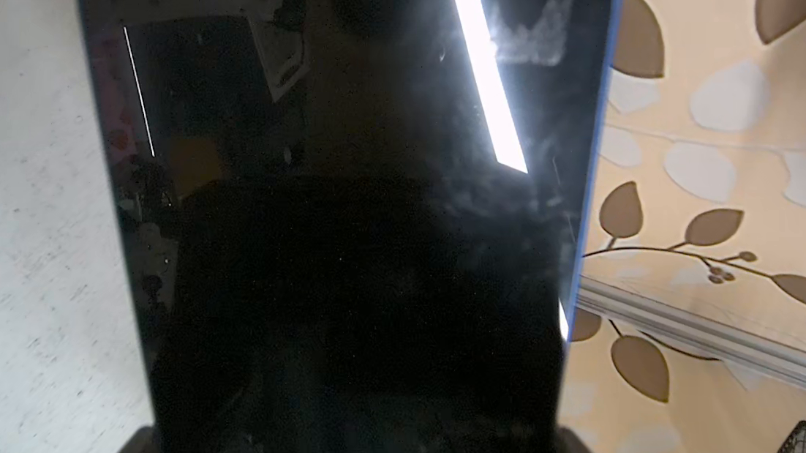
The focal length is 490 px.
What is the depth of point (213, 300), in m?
0.082
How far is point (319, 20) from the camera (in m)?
0.069
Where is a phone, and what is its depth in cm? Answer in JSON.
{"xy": [341, 167], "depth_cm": 7.5}
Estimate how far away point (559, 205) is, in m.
0.076
